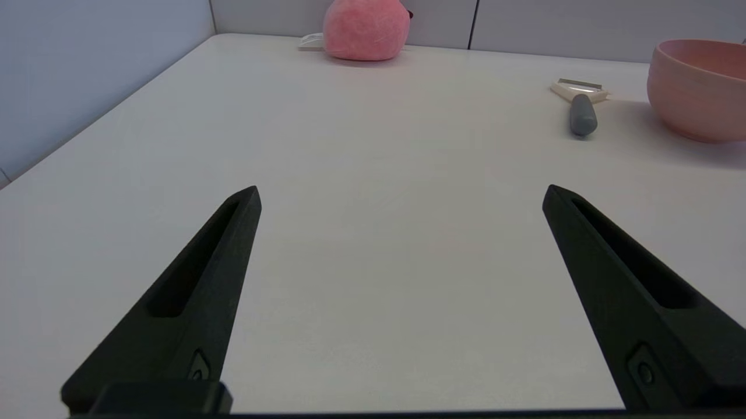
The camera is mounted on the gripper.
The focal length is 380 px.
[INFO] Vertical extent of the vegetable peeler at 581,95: 1.7cm.
